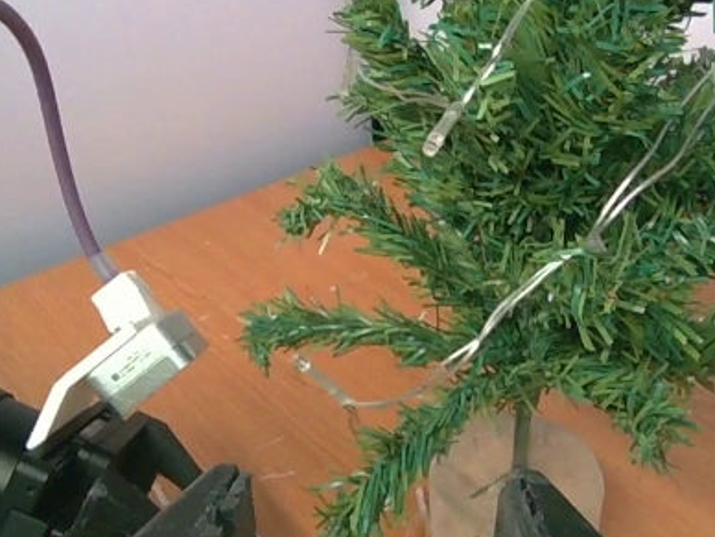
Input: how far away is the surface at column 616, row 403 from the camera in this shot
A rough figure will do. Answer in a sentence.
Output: From where the picture was taken, the surface at column 616, row 403 is about 23 cm away.
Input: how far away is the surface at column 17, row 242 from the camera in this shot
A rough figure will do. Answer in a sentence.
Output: From where the picture was taken, the surface at column 17, row 242 is about 74 cm away.
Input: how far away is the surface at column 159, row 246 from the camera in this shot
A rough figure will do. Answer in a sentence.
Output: From where the picture was taken, the surface at column 159, row 246 is about 73 cm away.
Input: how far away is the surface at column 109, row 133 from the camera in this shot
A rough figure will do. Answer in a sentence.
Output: From where the picture was taken, the surface at column 109, row 133 is about 76 cm away.
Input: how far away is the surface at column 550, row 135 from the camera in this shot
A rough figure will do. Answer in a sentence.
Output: From where the picture was taken, the surface at column 550, row 135 is about 26 cm away.
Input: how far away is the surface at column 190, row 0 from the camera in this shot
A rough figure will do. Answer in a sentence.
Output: From where the picture was taken, the surface at column 190, row 0 is about 76 cm away.
